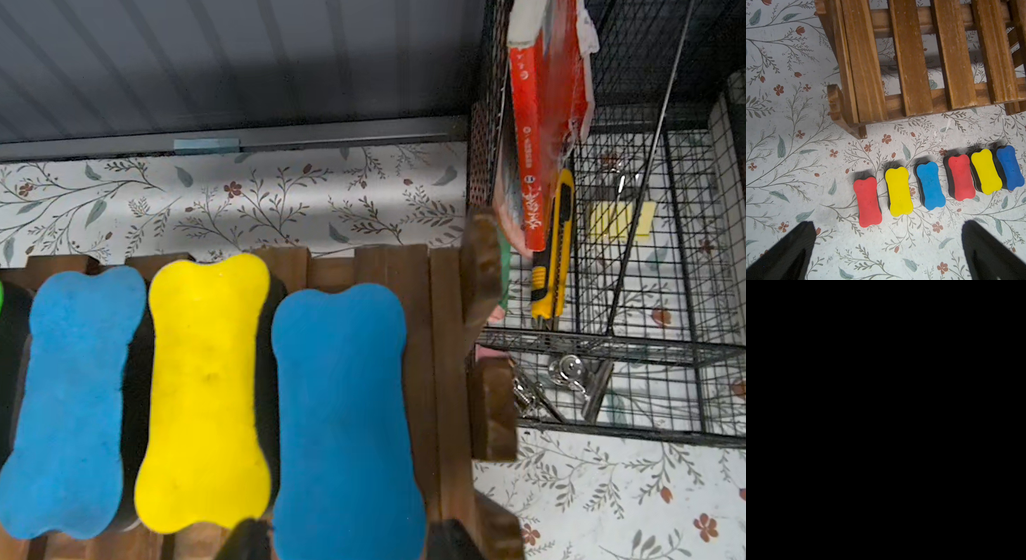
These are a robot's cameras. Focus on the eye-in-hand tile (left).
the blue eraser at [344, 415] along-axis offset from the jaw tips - 4 centimeters
